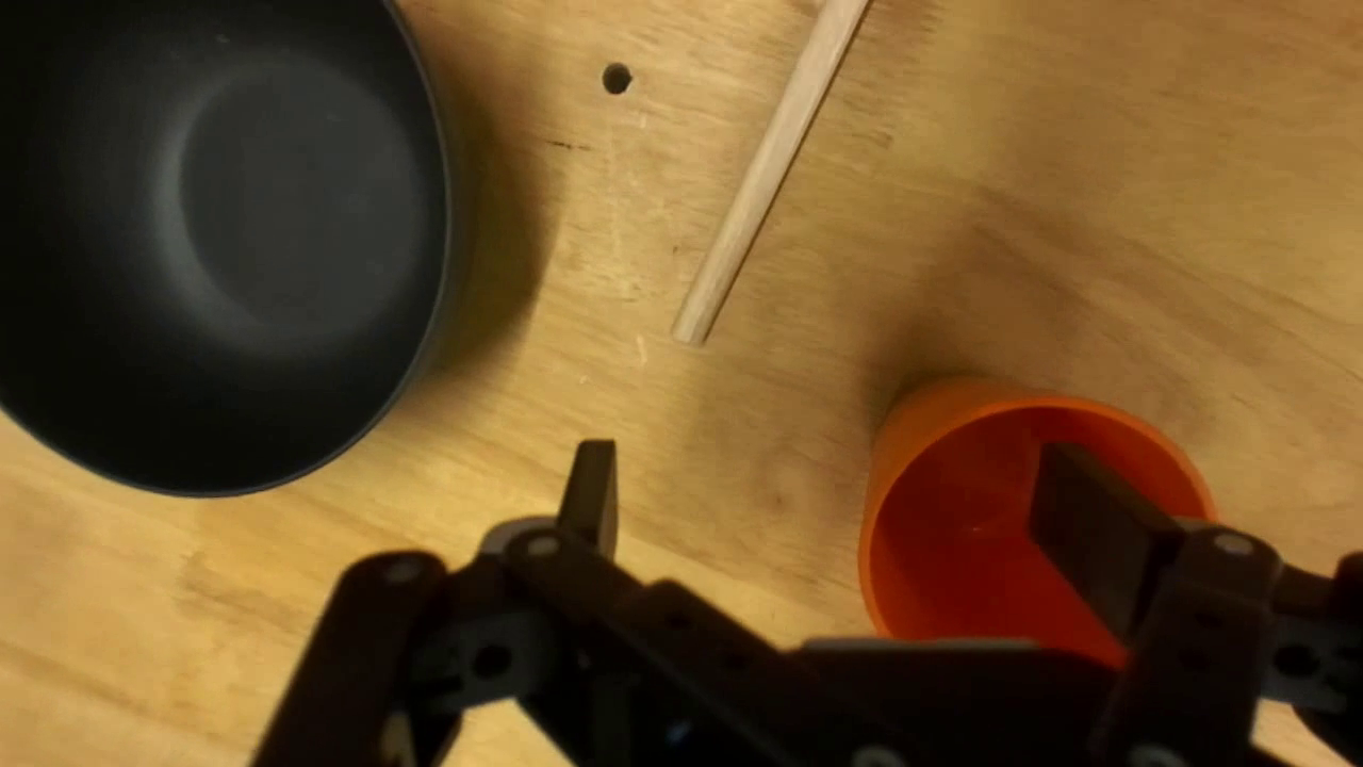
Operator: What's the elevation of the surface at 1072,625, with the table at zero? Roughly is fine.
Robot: approximately 6 cm
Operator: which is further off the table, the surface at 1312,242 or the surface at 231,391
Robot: the surface at 231,391
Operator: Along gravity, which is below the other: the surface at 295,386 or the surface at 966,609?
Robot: the surface at 295,386
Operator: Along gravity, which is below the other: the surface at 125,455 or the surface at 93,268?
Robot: the surface at 93,268
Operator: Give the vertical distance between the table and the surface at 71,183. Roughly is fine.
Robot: approximately 3 cm
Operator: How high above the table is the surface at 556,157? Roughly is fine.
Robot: approximately 0 cm
